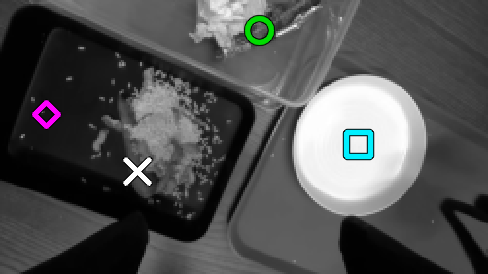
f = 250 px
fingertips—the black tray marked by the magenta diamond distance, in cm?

Looks like 31.7 cm.

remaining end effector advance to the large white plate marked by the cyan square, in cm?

Still 23.2 cm.

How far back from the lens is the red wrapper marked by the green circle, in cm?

The camera is 28.8 cm from the red wrapper marked by the green circle.

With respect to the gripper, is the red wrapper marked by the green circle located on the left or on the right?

Right, judging by the image.

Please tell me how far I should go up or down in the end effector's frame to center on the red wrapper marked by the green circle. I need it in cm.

Offset is 5.8 cm up.

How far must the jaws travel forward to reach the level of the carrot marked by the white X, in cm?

17.2 cm in the pointing direction.

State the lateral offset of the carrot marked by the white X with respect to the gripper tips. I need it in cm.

12.5 cm to the left, roughly.

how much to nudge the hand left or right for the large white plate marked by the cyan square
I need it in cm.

Estimate: 15.8 cm to the right.

